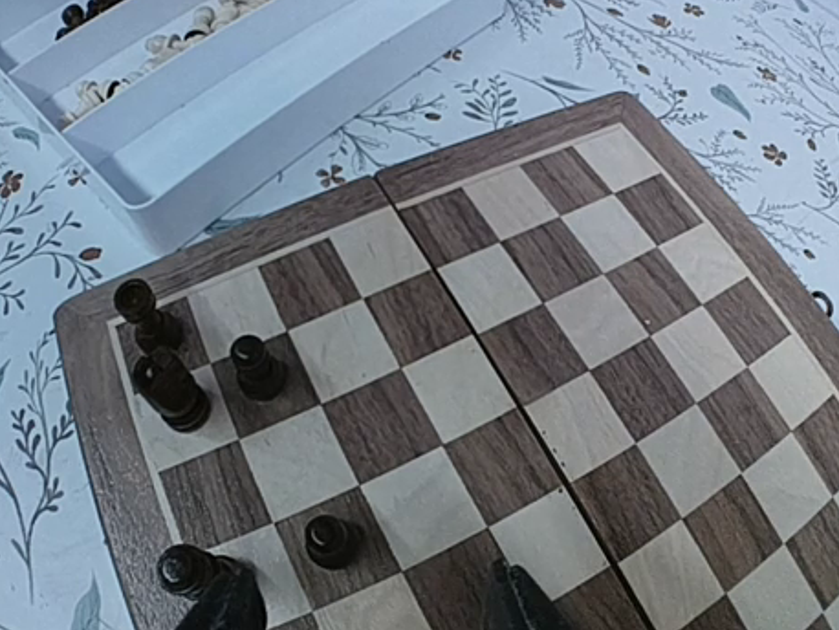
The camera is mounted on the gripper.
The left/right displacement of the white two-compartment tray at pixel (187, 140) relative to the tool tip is 89 millimetres to the left.
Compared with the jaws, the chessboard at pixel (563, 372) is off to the right.
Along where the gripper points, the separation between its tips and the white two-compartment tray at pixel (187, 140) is 247 millimetres.
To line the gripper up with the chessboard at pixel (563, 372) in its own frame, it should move 69 millimetres to the right and 30 millimetres down.
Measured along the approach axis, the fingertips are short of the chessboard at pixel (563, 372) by 110 millimetres.
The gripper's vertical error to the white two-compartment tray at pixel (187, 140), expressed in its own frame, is 20 millimetres up.
